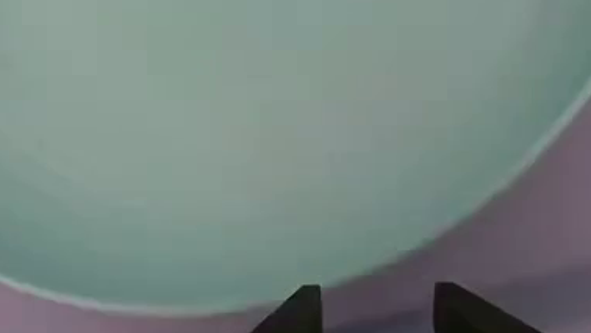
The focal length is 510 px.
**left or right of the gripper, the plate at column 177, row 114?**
left

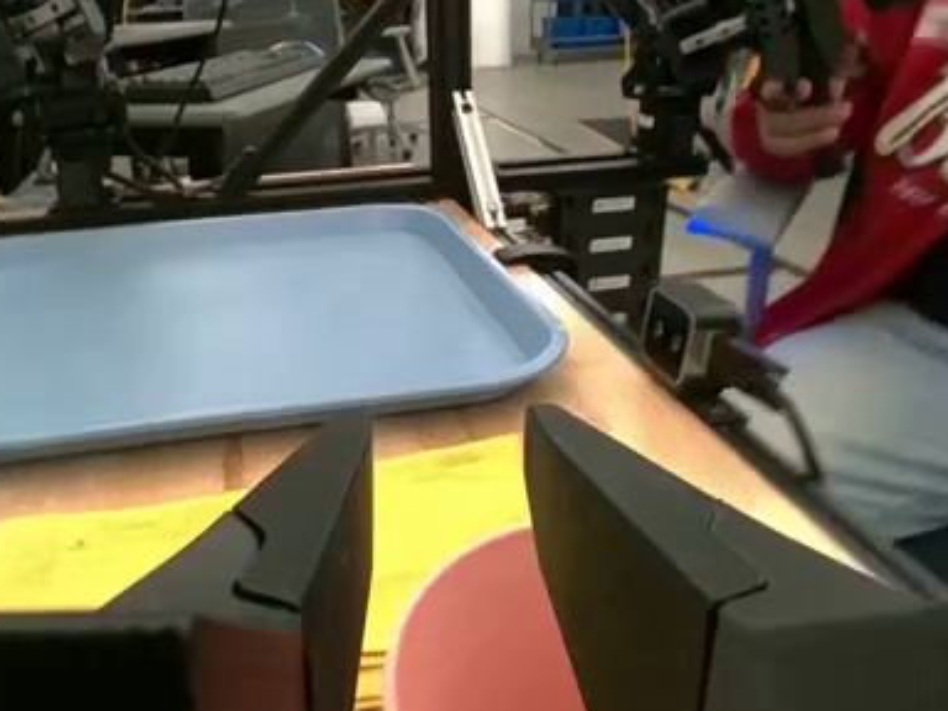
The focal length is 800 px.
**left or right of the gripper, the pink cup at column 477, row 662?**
right

